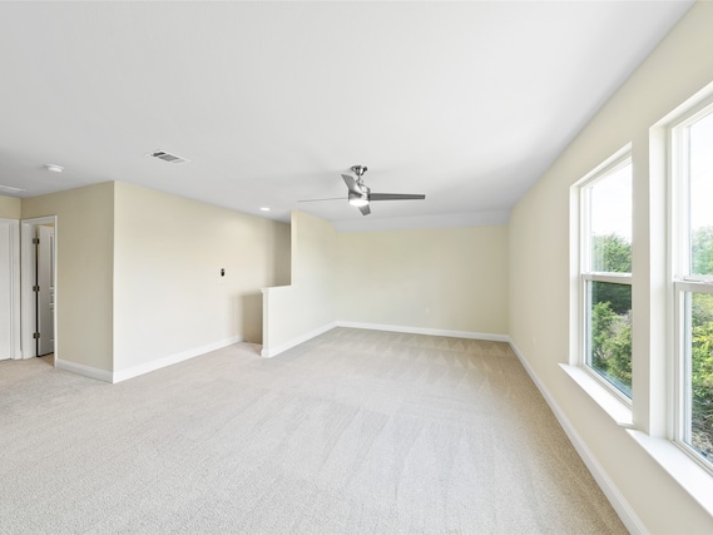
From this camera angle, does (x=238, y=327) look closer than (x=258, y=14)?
No

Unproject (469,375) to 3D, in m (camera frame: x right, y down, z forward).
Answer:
(1.43, 1.39, 3.64)

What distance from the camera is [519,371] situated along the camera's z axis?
3.76 m

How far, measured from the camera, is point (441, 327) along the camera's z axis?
5.74 m

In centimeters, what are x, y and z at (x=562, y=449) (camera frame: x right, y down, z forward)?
(153, 136, 215)

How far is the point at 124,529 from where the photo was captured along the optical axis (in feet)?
4.58

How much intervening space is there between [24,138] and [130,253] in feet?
5.06

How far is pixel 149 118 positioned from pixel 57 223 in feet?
10.3

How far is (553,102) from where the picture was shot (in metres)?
1.77

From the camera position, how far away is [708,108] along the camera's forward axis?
123 cm

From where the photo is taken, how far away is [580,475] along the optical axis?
1.88 m

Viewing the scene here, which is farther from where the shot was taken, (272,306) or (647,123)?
(272,306)

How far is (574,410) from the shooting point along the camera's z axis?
7.30 feet

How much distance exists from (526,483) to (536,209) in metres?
2.78

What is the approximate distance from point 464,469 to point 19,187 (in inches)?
225

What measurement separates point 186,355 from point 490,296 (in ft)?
17.6

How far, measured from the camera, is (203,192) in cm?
370

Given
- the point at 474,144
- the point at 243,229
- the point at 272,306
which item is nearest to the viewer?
the point at 474,144

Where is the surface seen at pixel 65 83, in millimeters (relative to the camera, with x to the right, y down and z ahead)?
(-1608, -1015, 1448)

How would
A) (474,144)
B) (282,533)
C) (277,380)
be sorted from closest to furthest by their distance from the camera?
(282,533) < (474,144) < (277,380)

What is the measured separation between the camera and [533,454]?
208cm

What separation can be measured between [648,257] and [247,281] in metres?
5.26

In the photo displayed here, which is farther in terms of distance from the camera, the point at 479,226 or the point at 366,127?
the point at 479,226
